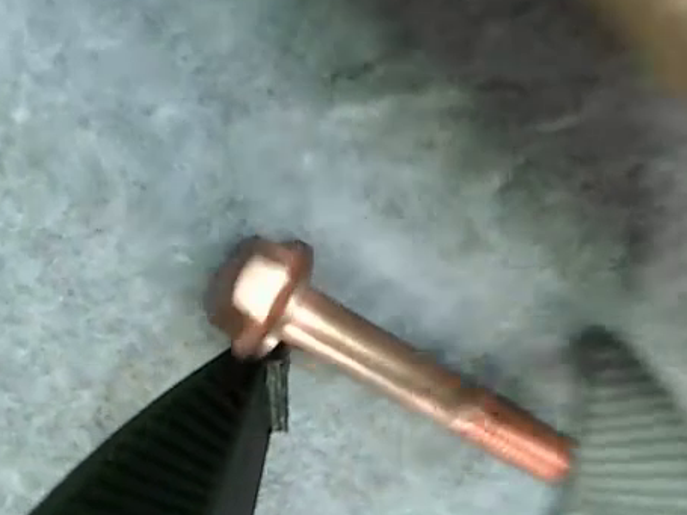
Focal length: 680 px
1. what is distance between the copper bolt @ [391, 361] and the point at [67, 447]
7.1 cm
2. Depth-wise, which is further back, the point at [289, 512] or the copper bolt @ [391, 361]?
the point at [289, 512]
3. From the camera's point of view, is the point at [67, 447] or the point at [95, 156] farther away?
the point at [67, 447]
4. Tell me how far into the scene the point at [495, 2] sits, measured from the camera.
8.8 cm
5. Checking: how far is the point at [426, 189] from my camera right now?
10.2 cm
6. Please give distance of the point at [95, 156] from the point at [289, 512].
8.0 cm
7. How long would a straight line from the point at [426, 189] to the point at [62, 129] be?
5.6 cm
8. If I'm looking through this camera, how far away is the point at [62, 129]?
10.3 cm
